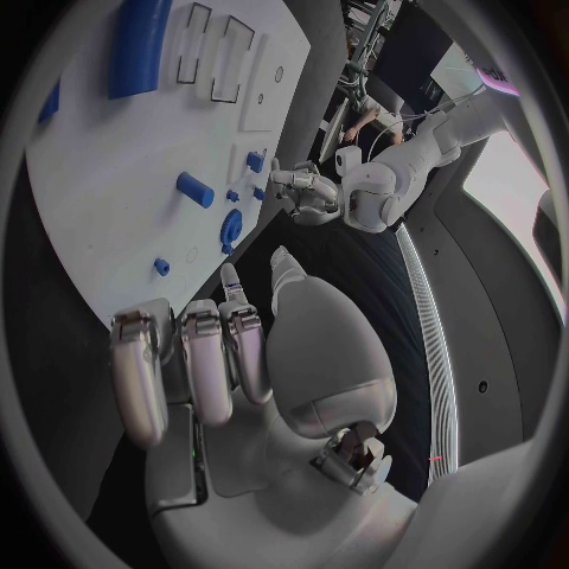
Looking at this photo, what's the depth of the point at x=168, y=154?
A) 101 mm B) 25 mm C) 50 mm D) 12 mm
A) 101 mm
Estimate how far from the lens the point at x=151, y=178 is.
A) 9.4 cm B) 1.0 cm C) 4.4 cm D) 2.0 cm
A) 9.4 cm
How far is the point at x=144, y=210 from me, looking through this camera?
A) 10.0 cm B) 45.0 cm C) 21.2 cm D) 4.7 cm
A) 10.0 cm
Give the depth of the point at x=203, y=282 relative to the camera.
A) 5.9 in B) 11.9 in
B) 11.9 in
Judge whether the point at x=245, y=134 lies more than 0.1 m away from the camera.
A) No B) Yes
B) Yes
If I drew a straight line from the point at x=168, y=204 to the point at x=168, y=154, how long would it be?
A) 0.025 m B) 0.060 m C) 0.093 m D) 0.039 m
D) 0.039 m
